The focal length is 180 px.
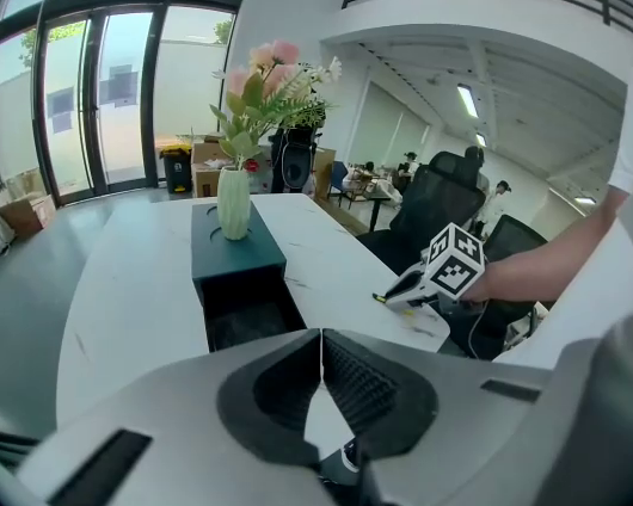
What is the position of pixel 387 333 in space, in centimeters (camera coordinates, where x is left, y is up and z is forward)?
(-13.1, -15.2, 30.9)

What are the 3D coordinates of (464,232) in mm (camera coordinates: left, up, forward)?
(-234, 31, 236)

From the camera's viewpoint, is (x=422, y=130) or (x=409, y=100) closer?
(x=409, y=100)

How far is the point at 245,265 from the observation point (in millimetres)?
278

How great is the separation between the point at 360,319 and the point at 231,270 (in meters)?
0.242

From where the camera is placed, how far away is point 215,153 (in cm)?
177.0

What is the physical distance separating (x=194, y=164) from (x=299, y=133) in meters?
1.225

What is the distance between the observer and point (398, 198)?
441.7 centimetres

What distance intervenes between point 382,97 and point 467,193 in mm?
3515

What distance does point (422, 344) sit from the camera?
11.74 inches

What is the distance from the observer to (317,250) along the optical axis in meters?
0.467

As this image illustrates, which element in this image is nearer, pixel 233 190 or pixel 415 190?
pixel 233 190

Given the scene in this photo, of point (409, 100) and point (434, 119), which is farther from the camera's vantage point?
point (434, 119)

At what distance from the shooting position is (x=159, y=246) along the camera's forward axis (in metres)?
0.343

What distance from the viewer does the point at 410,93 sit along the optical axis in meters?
2.999

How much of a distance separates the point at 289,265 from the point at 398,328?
262mm

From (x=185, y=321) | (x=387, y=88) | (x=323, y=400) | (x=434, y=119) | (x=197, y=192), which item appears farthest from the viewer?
(x=434, y=119)

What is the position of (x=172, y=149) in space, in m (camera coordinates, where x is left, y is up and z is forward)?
(1.744, 1.212, 1.640)

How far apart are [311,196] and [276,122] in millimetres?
2274

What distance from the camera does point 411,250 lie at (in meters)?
1.194

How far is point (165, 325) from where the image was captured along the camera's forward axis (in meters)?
0.228

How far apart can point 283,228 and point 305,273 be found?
7.10 inches

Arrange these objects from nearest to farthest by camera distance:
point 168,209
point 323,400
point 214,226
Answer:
point 323,400 < point 214,226 < point 168,209
